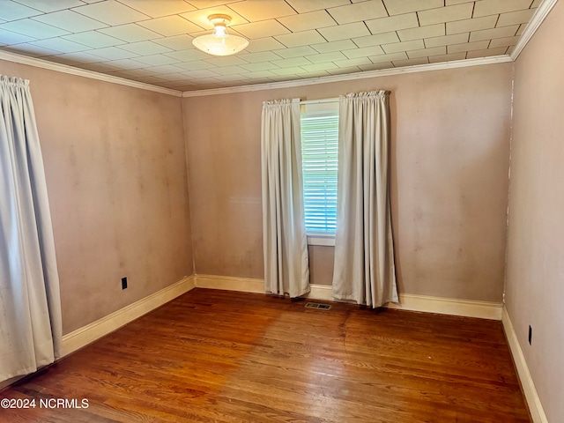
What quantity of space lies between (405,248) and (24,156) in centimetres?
340

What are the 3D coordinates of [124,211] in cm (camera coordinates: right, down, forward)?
(-159, 0, 358)

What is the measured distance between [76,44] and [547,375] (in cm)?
352

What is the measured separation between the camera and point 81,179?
312 centimetres

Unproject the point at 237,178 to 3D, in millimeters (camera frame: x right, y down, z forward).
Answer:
(-537, -398, 4273)

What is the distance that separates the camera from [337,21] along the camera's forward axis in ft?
7.06

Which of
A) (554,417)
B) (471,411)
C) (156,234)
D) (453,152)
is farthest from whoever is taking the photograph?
(156,234)

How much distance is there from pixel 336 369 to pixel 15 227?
2.54m

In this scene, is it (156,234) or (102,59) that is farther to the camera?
(156,234)

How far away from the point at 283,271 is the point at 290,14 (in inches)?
109

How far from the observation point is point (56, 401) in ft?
7.97

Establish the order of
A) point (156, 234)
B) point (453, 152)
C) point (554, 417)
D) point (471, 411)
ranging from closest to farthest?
point (554, 417) → point (471, 411) → point (453, 152) → point (156, 234)

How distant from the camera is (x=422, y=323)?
11.2ft

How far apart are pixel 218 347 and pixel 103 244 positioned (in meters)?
1.45

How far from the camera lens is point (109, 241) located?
3.42 m

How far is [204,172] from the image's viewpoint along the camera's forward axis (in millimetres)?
4402

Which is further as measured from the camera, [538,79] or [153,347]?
[153,347]

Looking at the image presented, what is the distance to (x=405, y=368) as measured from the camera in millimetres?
2676

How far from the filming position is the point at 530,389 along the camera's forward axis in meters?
2.20

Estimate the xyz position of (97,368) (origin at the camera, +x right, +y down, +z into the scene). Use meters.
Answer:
(-1.47, 1.25, 2.81)

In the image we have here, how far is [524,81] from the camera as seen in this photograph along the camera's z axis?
2.66 m

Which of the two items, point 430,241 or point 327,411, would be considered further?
point 430,241

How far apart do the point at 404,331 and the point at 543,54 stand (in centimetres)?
239
